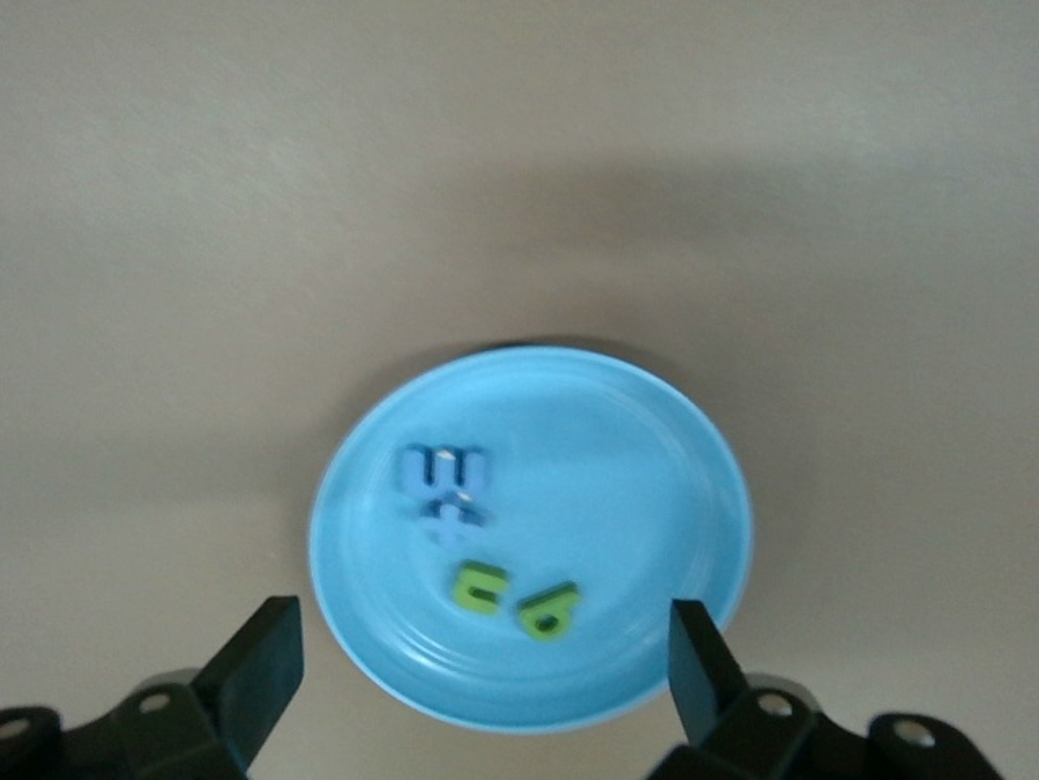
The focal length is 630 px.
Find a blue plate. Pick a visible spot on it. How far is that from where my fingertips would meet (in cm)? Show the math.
Where the fingertips would meet: at (485, 635), depth ≈ 16.4 cm
Blue plate: at (517, 512), depth ≈ 30.4 cm
Ahead = object depth − fingertip depth = 30.4 − 16.4 = 14.0 cm
Right of the fingertips ≈ 0.7 cm
Down from the fingertips ≈ -0.7 cm
Total distance = √(ahead² + right² + down²) = √(14.0² + 0.7² + (-0.7)²) = 14.0 cm
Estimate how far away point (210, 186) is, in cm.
25.3
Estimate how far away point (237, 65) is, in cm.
24.0
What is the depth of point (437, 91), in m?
0.248
